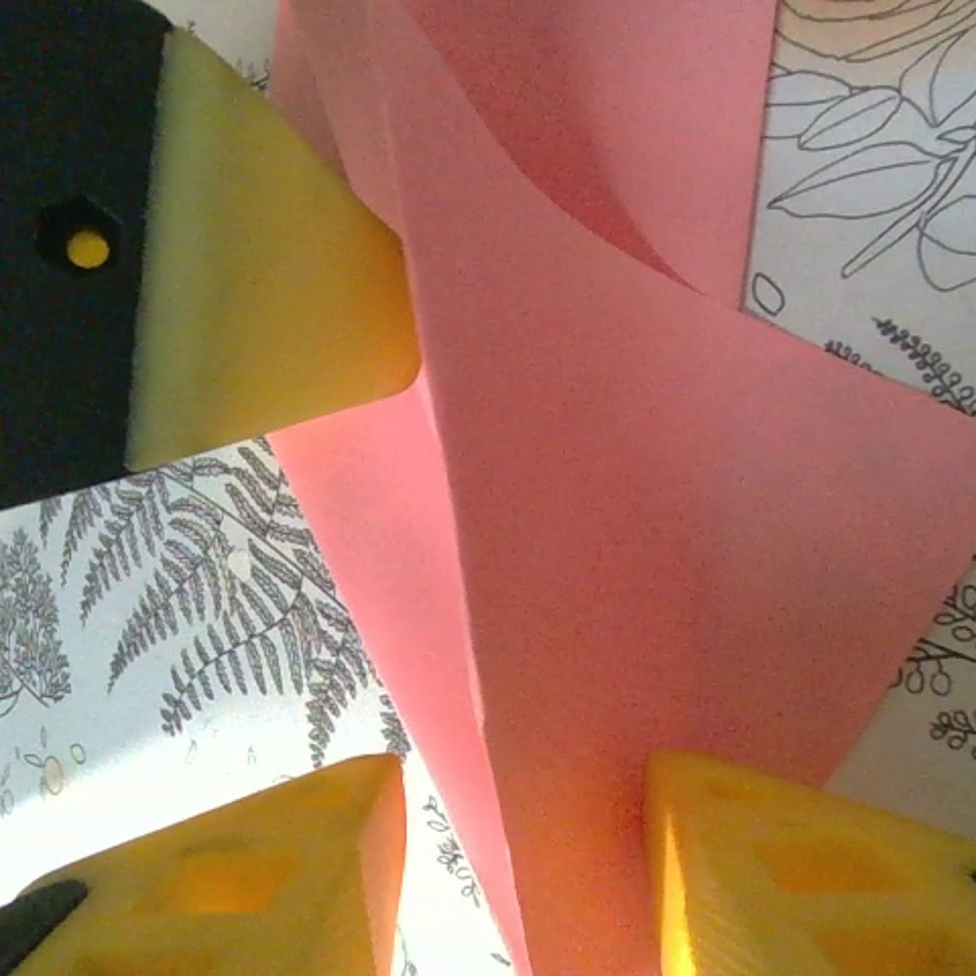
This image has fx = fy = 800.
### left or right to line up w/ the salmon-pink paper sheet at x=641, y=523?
Right

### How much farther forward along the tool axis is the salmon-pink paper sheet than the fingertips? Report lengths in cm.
1.6 cm

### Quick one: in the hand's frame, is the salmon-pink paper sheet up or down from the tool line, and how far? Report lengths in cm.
Up 2.7 cm

